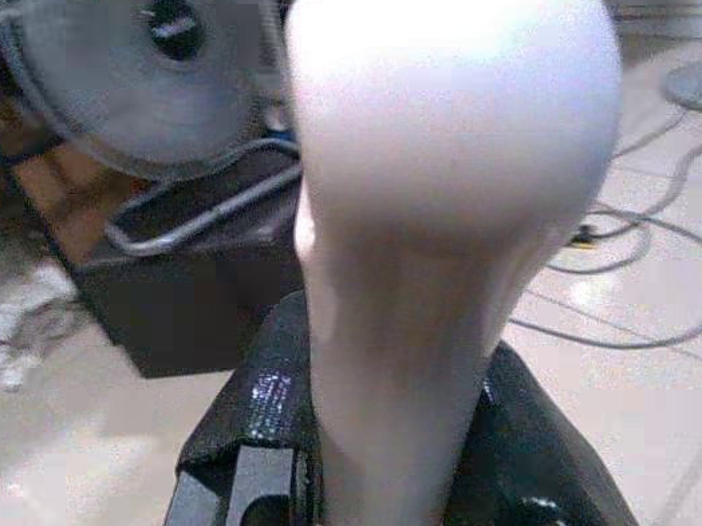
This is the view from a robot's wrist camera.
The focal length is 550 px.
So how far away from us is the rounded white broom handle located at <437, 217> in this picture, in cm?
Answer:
6 centimetres
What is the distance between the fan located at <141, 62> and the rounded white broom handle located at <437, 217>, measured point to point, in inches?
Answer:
33 inches
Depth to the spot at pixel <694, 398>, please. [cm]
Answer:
84 centimetres
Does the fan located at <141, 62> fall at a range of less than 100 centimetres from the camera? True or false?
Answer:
true
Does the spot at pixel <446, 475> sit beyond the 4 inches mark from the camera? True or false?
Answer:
false
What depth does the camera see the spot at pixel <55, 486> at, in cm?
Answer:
88 centimetres
